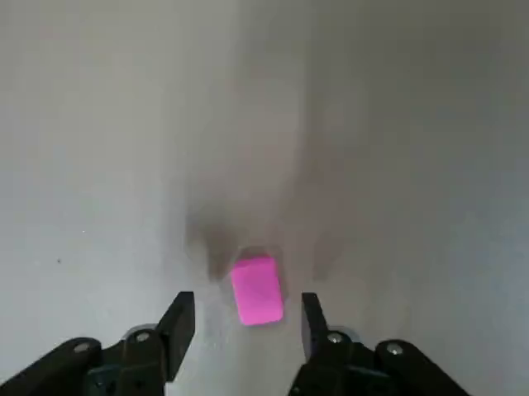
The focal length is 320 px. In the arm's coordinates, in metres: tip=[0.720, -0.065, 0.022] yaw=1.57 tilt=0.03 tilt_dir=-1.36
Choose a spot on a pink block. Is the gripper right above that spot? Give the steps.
Pink block: pixel (254, 275)
Going straight down, the gripper lands at: (251, 296)
Error right in the picture ~ 0.001 m
Error up in the picture ~ 0.011 m
Picture right, in the arm's axes = (cos(yaw), sin(yaw)) = (cos(1.57), sin(1.57)) = (0.001, 1.000)
Picture up, in the arm's axes = (-sin(yaw), cos(yaw)) = (-1.000, 0.001)
Move = error right * picture right + error up * picture up = 0.001 * (0.001, 1.000) + 0.011 * (-1.000, 0.001) = (-0.011, 0.001) m
New position = tip + move = (0.720, -0.065) + (-0.011, 0.001) = (0.709, -0.064) m
Length of the move = sqrt((-0.011)**2 + 0.001**2) = 0.011 m
Lined up (within 0.02 m)? 0.011 < 0.02, so yes
